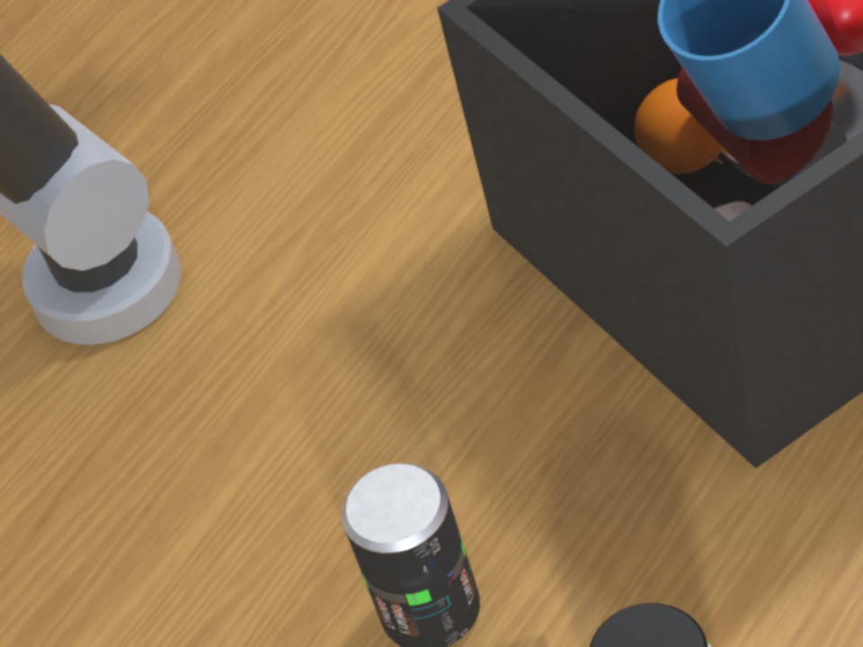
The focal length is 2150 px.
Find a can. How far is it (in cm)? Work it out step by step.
Position in the image: (412, 555)
Endpoints: (363, 576), (461, 538)
Apparent size = √((461 − 363)² + (576 − 538)²) = 105 px
Actual size ≈ 6.4 cm
Depth = focal length × actual size / apparent size = 2150 × 6.4 / 105 = 131.0 cm
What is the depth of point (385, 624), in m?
1.363
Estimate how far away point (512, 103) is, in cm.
141.5
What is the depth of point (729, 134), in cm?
142.6
